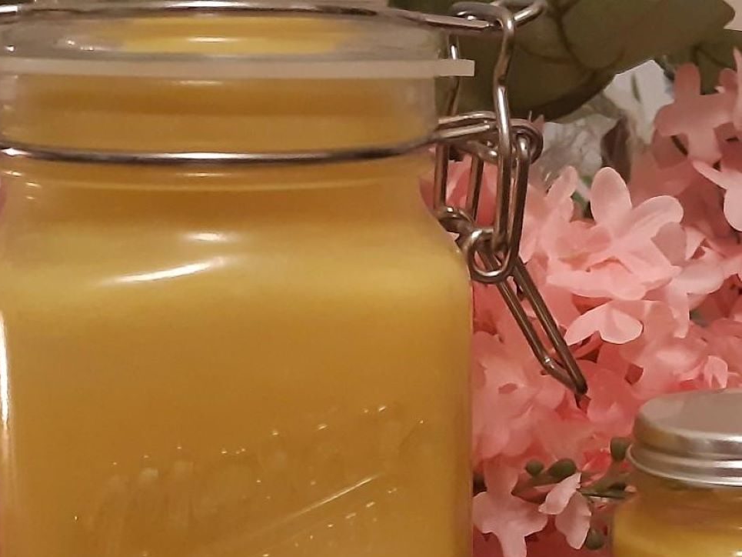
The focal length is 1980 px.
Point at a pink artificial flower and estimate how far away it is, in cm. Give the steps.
Location: (616, 245)
Opposite edges: (573, 291), (660, 195)
Apparent size = sqrt((660 - 573)^2 + (291 - 195)^2) = 130 px
True size ≈ 2.8 cm
Depth = focal length * true size / apparent size = 1980 * 2.8 / 130 = 42.6 cm
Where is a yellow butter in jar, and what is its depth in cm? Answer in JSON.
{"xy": [222, 405], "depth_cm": 35.8}
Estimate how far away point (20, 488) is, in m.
0.375
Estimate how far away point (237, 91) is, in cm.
35.3
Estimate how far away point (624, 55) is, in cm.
47.3
